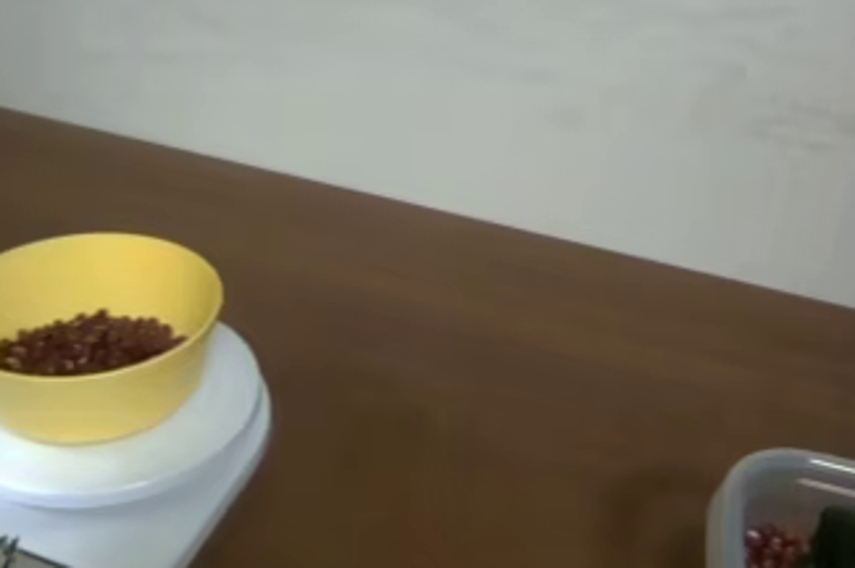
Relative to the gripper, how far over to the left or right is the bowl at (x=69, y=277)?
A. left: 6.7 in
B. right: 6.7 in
A.
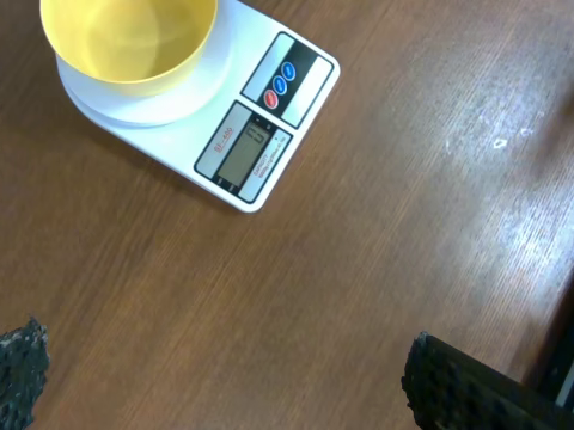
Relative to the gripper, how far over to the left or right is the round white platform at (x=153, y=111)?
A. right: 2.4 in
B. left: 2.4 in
B.
